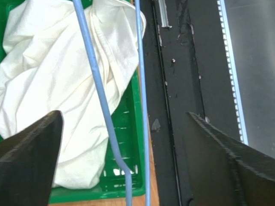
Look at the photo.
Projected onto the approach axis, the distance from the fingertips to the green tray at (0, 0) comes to 0.354 meters.
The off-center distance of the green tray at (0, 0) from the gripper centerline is 0.224 meters left.
